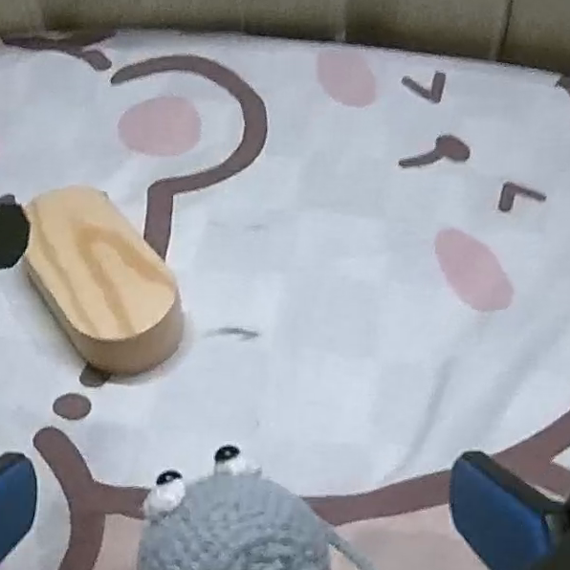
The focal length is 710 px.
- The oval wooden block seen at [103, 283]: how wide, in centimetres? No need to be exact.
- My estimate is 5cm.
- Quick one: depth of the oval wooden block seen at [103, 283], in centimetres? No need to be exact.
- Around 26cm.
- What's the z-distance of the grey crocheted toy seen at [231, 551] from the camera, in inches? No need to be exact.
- I'd estimate 6in.
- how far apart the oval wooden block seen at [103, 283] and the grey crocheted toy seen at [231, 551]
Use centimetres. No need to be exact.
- About 13cm, straight-line.
